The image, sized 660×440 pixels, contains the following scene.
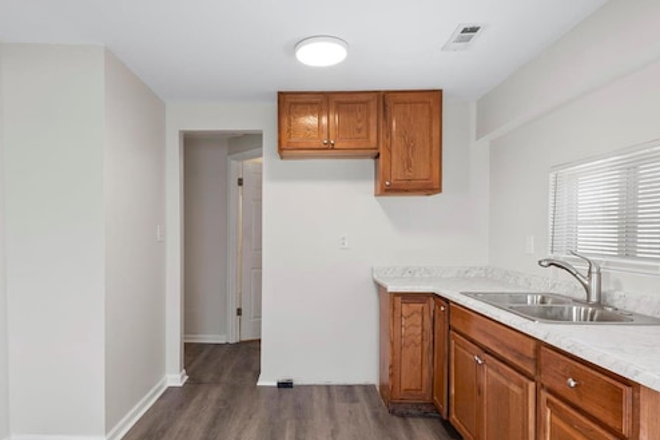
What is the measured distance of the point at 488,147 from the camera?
3.51m

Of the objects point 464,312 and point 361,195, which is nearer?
point 464,312

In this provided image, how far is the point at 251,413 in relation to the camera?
2747mm

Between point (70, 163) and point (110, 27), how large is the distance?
0.78 m

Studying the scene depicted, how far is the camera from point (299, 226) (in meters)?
3.38

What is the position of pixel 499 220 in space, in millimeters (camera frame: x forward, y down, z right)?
(3309, 9, 1335)

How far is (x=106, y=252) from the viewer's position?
2.27 meters

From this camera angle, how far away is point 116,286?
94.4 inches

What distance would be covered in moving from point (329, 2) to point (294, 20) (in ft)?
0.77

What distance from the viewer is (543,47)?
2480mm

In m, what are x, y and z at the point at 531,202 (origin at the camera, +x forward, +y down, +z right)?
(2.88, -0.11, 1.38)

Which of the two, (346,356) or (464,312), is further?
(346,356)

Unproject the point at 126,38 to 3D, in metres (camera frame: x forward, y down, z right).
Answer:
(2.24, -1.01, -1.14)

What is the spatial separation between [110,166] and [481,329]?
7.51ft

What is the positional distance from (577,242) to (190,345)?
12.7 feet

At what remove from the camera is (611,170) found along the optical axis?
2.21m

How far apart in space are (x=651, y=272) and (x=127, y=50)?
2.97 meters

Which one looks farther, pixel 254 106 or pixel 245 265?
pixel 245 265

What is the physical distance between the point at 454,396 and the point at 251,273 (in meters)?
2.76

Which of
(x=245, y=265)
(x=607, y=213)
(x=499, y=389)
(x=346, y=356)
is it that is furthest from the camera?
(x=245, y=265)

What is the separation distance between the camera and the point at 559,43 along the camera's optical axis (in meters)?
2.37

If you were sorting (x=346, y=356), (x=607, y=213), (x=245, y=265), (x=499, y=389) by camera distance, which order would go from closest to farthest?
1. (x=499, y=389)
2. (x=607, y=213)
3. (x=346, y=356)
4. (x=245, y=265)

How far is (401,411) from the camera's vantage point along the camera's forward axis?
279cm
